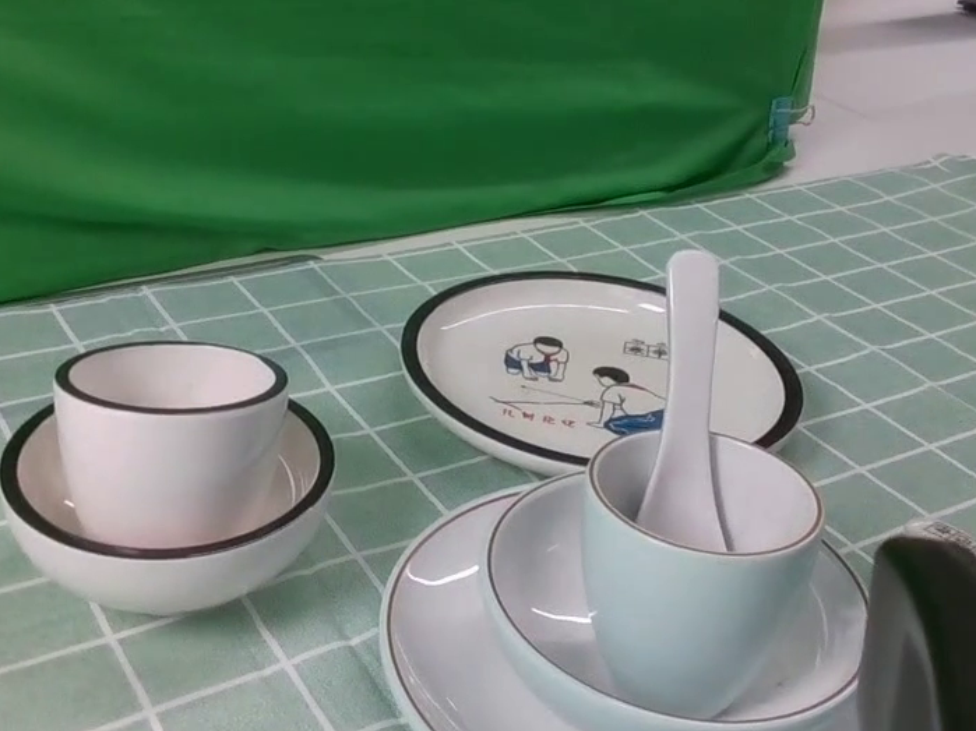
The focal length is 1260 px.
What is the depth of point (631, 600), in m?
0.38
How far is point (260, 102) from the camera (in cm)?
68.0
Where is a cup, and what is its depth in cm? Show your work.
Location: (182, 440)
Endpoints: (60, 445), (275, 445)
Size in the image = 275 - 60 = 215 px
Real size ≈ 6.9 cm
Distance from the camera = focal length × real size / size in the image = 1260 × 6.9 / 215 = 40.4 cm
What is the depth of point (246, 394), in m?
0.45
